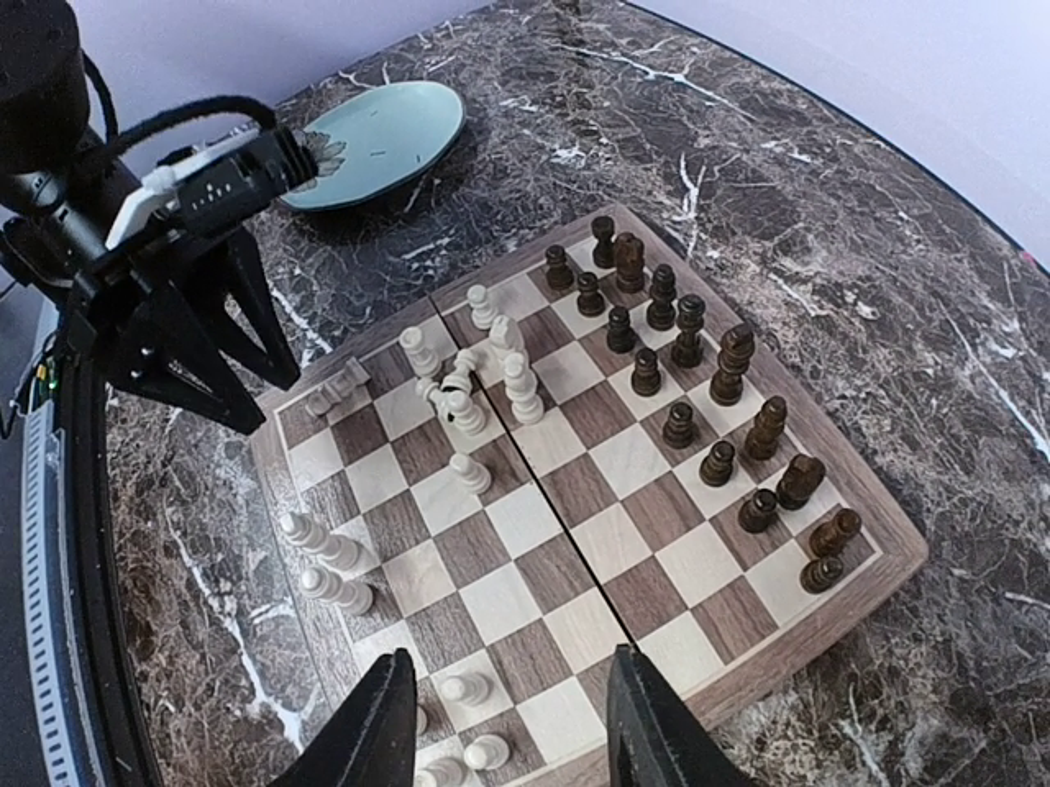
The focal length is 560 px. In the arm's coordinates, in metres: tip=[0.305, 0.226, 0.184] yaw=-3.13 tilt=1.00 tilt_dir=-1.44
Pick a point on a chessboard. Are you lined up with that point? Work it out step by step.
Chessboard: pixel (596, 545)
Spot straight below the gripper: (575, 690)
Gap right in the picture: about 0.012 m
Gap up in the picture: about 0.067 m
Picture right, in the arm's axes = (cos(yaw), sin(yaw)) = (cos(-3.13), sin(-3.13)) = (-1.000, -0.012)
Picture up, in the arm's axes = (-sin(yaw), cos(yaw)) = (0.012, -1.000)
Move = gap right * picture right + gap up * picture up = 0.012 * (-1.000, -0.012) + 0.067 * (0.012, -1.000) = (-0.011, -0.067) m
Goal = tip + move = (0.305, 0.226) + (-0.011, -0.067) = (0.294, 0.159) m
Length of the move = sqrt((-0.011)^2 + (-0.067)^2) = 0.068 m
Lined up (within 0.02 m)? 0.068 >= 0.02, so no
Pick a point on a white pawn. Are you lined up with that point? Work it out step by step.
White pawn: pixel (471, 474)
Spot straight below the gripper: (575, 690)
Gap right in the picture: about -0.044 m
Gap up in the picture: about 0.101 m
Picture right, in the arm's axes = (cos(yaw), sin(yaw)) = (cos(-3.13), sin(-3.13)) = (-1.000, -0.012)
Picture up, in the arm's axes = (-sin(yaw), cos(yaw)) = (0.012, -1.000)
Move = gap right * picture right + gap up * picture up = -0.044 * (-1.000, -0.012) + 0.101 * (0.012, -1.000) = (0.045, -0.100) m
Goal = tip + move = (0.305, 0.226) + (0.045, -0.100) = (0.350, 0.126) m
Length of the move = sqrt(0.045^2 + (-0.100)^2) = 0.110 m
Lined up (within 0.02 m)? 0.110 >= 0.02, so no
